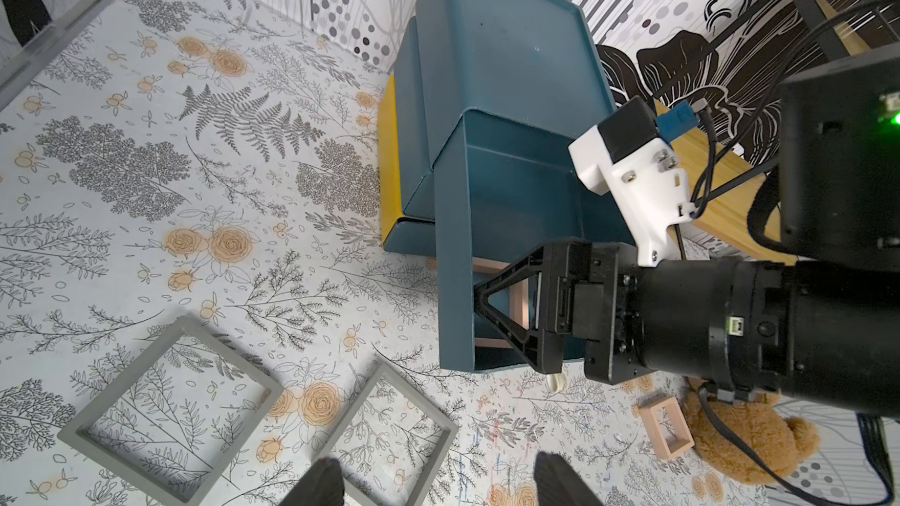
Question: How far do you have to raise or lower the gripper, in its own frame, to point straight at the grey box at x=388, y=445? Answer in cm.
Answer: It's 22.4 cm down in the gripper's frame.

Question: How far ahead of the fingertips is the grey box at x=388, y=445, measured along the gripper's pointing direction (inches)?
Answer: 7.2 in more.

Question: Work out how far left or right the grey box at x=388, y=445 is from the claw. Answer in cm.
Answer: Looks like 4.5 cm left.

